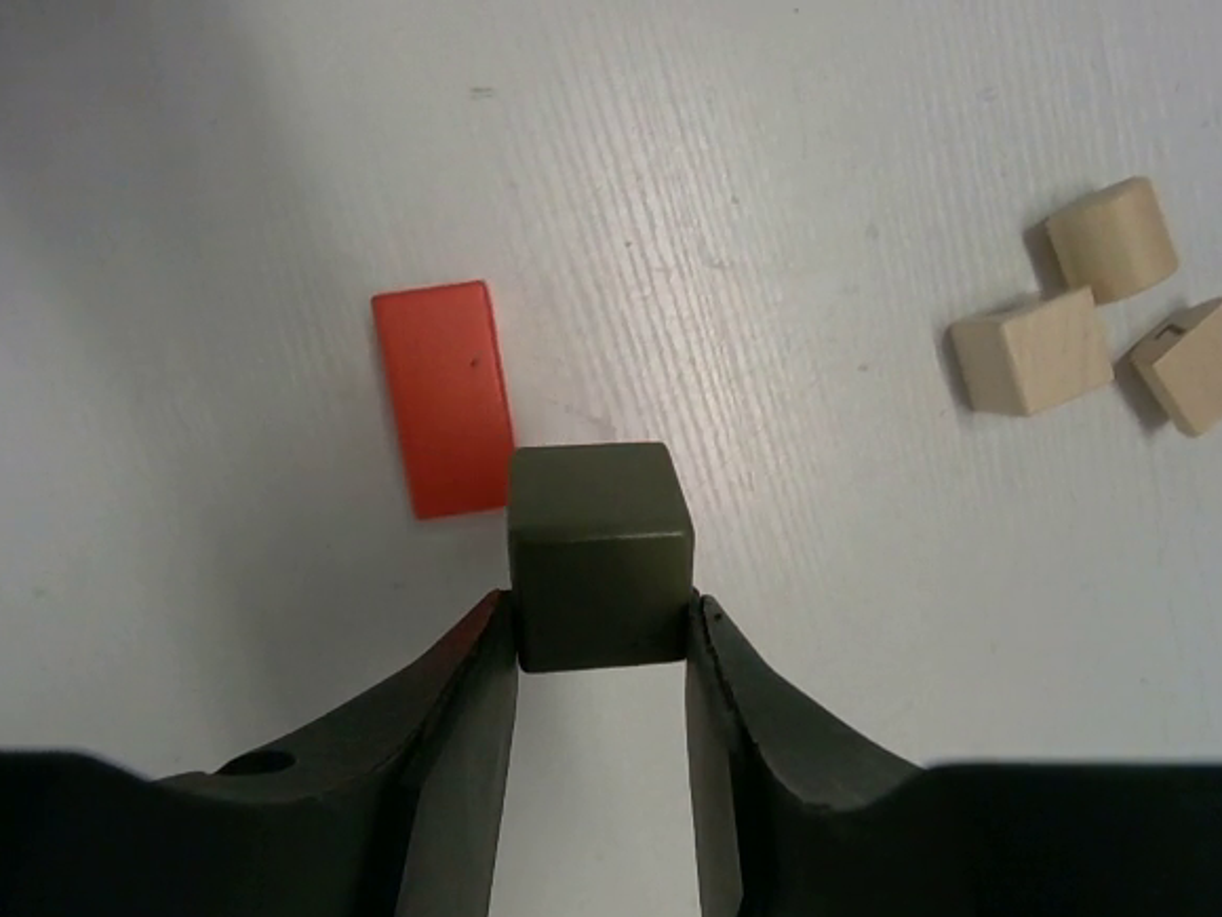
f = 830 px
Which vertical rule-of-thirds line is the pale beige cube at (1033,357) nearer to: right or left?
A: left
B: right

B

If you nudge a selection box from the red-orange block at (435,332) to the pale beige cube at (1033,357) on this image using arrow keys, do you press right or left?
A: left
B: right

B

